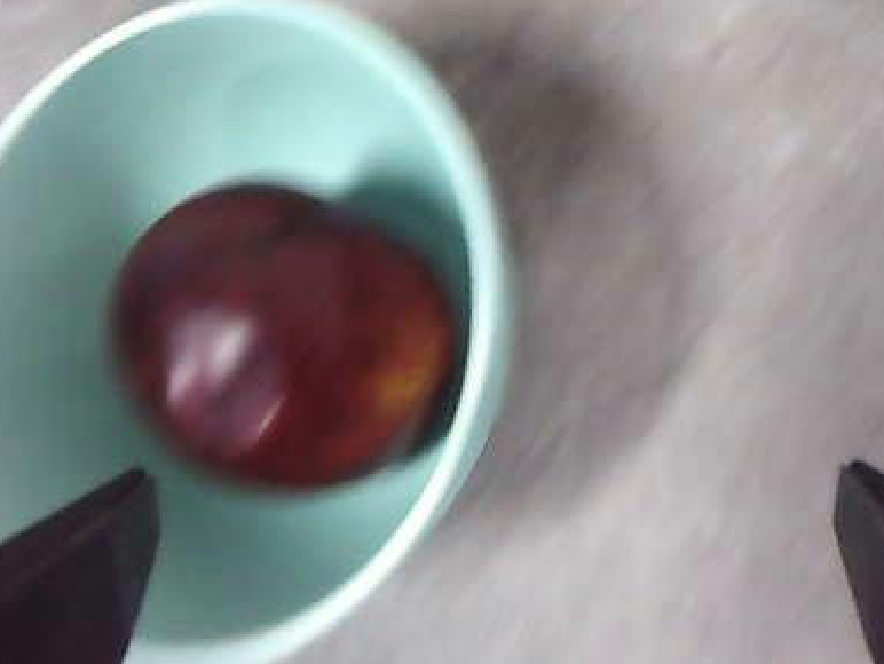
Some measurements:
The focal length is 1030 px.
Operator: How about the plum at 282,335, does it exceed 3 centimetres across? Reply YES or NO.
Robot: YES
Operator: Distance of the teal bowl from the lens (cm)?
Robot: 21.7 centimetres
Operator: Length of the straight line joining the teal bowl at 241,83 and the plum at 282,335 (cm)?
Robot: 6.4 centimetres
